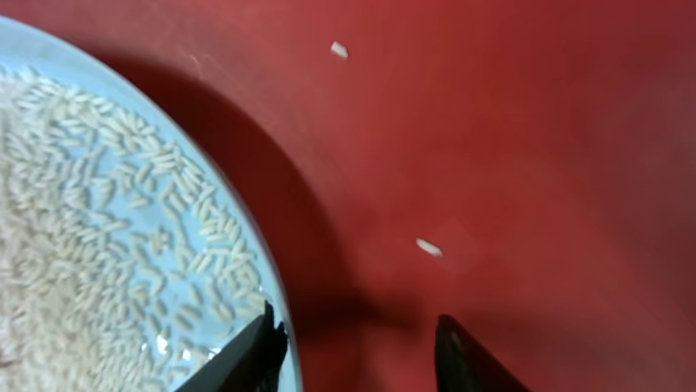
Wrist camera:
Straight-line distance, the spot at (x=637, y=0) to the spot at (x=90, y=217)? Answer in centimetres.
About 14.9 centimetres.
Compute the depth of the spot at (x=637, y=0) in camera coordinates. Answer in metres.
About 0.086 metres.
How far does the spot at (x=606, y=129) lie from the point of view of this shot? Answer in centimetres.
About 9.1 centimetres.
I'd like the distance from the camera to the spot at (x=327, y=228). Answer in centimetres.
About 10.7 centimetres.
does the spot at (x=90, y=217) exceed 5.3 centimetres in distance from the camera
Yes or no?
Yes.
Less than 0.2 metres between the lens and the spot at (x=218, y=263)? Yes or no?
Yes.
